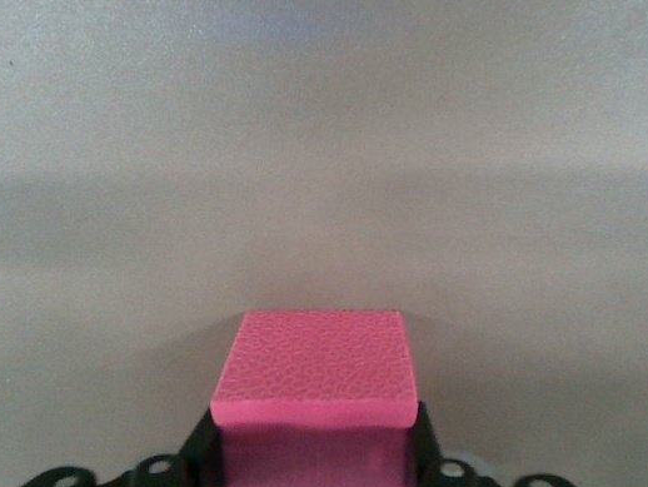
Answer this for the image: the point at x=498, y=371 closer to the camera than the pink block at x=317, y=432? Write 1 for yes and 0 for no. 0
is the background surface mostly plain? Yes, mostly plain.
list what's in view Pink textured block, black parts with holes, plain greyish surface.
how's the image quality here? It's a bit soft and grainy, with dim, uneven lighting.
